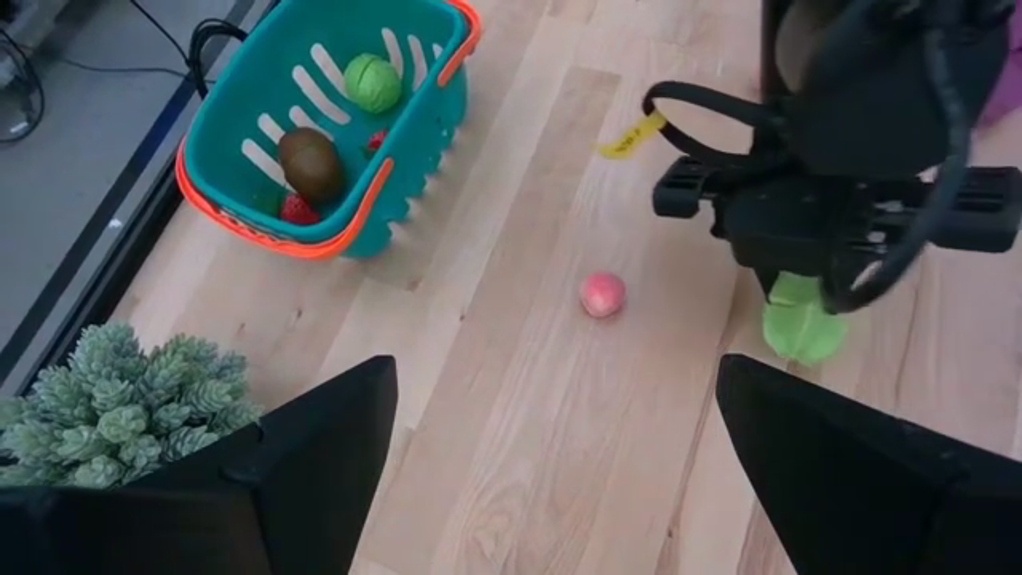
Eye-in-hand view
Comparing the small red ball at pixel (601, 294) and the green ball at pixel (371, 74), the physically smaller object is the small red ball.
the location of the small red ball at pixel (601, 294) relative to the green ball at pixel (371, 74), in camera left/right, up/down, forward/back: 18.7 cm to the right, 19.1 cm down and 7.2 cm back
